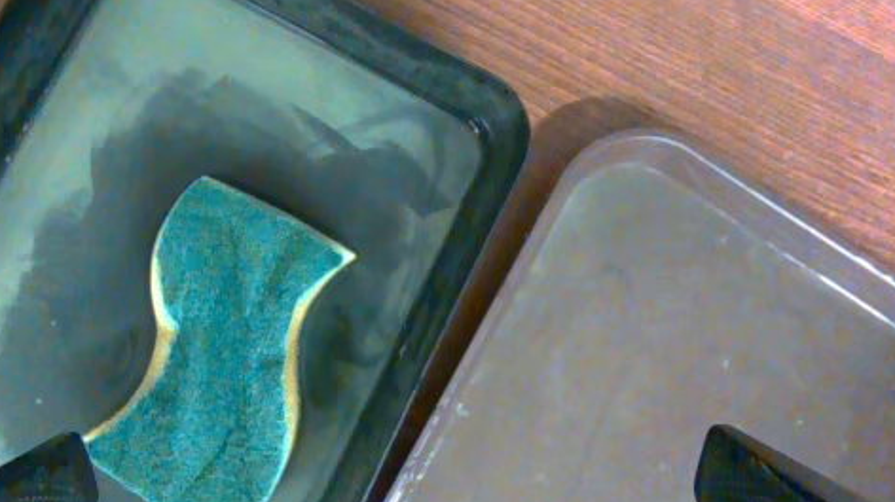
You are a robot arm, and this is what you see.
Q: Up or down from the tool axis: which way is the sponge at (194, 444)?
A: Down.
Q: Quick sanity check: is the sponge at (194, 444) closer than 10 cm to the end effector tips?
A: No.
